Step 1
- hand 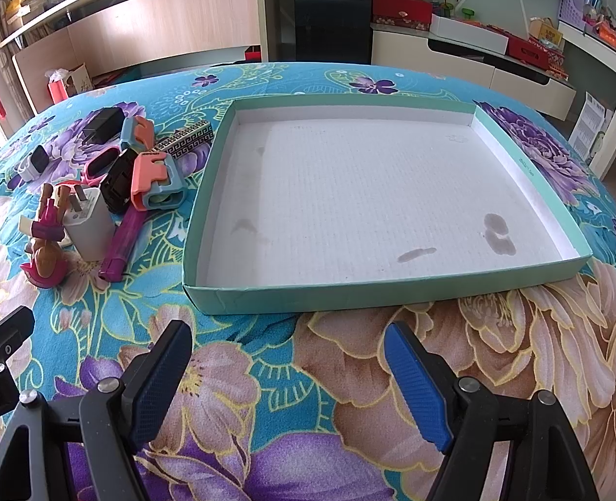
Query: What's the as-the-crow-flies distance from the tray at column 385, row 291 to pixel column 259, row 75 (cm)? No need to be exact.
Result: ~38 centimeters.
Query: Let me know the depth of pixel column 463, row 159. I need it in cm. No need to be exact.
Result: ~26 centimeters.
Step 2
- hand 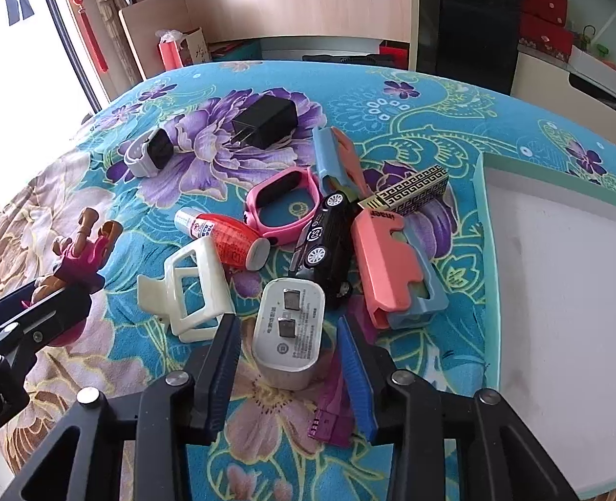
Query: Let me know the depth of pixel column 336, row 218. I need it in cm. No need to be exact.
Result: ~17 centimeters.
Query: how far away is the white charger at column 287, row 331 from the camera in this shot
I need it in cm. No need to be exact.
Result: ~11 centimeters.
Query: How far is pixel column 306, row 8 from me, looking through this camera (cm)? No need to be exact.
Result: ~106 centimeters.
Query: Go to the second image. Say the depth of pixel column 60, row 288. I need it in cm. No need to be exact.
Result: ~11 centimeters.
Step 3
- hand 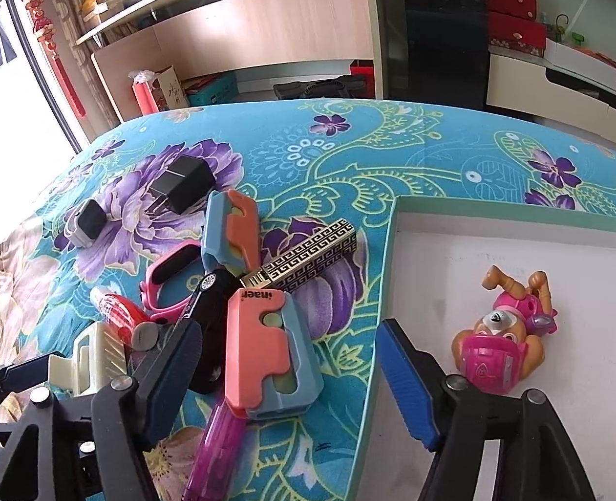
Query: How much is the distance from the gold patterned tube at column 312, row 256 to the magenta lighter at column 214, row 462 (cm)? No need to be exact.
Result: ~13 centimeters.
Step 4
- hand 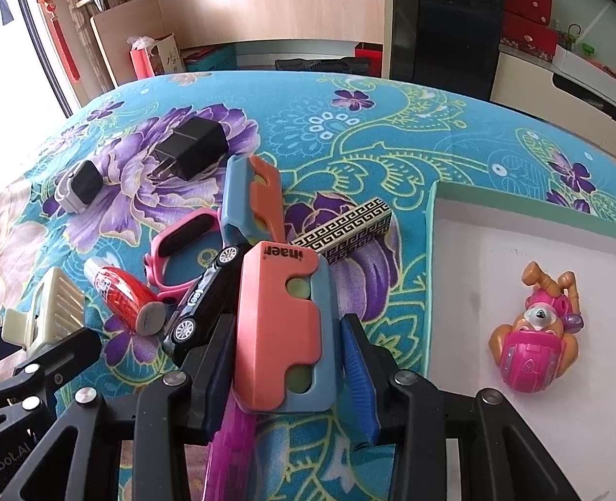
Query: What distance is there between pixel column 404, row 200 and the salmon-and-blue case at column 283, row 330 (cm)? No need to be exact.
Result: ~14 centimeters.
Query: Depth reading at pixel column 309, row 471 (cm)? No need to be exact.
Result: ~11 centimeters.
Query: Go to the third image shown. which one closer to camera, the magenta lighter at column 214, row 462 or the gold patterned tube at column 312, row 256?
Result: The magenta lighter.
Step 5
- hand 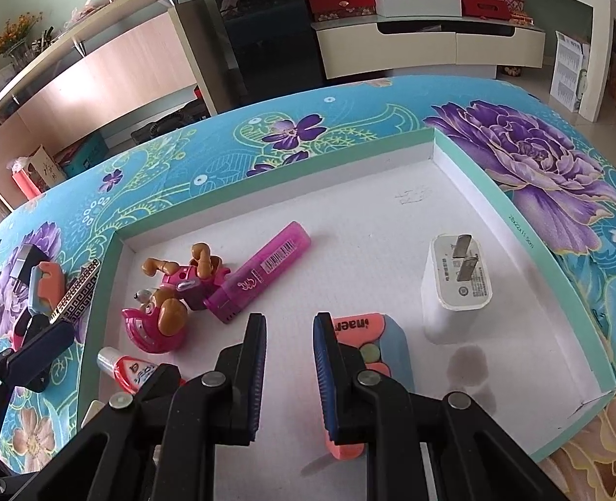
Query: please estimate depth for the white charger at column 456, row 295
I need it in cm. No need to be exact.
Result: ~12 centimeters.
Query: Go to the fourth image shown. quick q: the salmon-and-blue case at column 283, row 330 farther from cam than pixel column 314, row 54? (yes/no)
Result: No.
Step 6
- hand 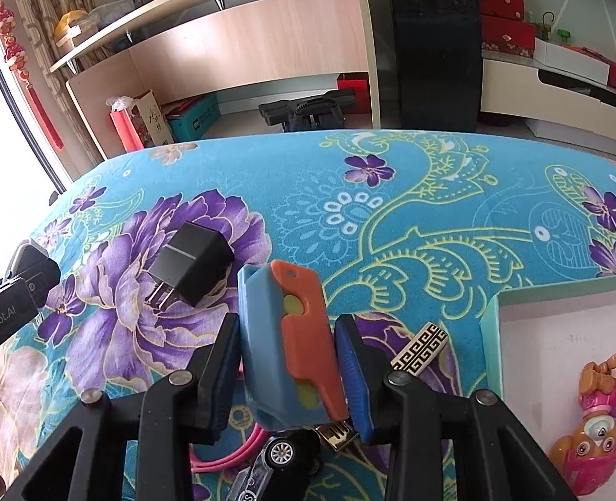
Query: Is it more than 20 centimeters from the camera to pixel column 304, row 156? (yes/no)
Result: Yes.
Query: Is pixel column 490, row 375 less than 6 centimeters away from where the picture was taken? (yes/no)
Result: No.
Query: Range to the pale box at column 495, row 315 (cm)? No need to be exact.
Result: ~12 centimeters.
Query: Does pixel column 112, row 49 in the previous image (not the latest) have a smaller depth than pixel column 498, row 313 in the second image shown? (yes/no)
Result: No.
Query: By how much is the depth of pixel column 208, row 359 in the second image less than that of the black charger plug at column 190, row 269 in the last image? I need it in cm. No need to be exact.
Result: 10 centimeters.
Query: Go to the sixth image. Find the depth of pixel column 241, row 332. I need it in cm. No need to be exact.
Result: ~11 centimeters.
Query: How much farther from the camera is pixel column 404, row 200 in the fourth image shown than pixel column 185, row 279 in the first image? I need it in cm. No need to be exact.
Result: 5 centimeters.
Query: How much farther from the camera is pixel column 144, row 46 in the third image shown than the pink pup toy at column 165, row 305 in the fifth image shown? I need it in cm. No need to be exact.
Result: 98 centimeters.
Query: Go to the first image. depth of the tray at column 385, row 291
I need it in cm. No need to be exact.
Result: ~15 centimeters.
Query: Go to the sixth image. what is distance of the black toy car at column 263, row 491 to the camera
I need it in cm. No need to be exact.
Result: ~9 centimeters.
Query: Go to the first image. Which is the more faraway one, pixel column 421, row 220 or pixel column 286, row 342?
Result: Pixel column 421, row 220.
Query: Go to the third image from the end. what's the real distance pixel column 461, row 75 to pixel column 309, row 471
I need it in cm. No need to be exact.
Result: ~126 centimeters.
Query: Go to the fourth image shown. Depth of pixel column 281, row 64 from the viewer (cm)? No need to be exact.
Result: ~110 centimeters.
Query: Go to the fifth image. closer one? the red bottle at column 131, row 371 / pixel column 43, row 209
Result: The red bottle at column 131, row 371.
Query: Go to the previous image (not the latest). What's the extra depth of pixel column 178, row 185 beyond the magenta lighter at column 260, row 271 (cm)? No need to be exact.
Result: ~10 centimeters.
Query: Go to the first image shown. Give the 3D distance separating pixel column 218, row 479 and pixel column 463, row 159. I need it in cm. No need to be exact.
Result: ~32 centimeters.
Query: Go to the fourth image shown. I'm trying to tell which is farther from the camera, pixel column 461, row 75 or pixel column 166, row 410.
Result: Pixel column 461, row 75.
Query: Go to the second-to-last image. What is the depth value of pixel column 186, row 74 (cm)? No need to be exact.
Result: ~112 centimeters.
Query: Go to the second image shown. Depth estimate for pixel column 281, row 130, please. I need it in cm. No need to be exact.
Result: ~27 centimeters.
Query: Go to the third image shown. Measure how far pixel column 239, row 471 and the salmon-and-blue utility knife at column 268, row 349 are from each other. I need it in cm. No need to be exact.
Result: ~7 centimeters.
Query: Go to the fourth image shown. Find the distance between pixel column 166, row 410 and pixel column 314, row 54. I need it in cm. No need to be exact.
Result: ~164 centimeters.
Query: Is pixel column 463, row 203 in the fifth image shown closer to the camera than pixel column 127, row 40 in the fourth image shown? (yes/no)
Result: Yes.
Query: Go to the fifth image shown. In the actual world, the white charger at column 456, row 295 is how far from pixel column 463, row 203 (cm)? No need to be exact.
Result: ~11 centimeters.
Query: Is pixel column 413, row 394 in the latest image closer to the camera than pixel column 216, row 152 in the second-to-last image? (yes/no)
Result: Yes.
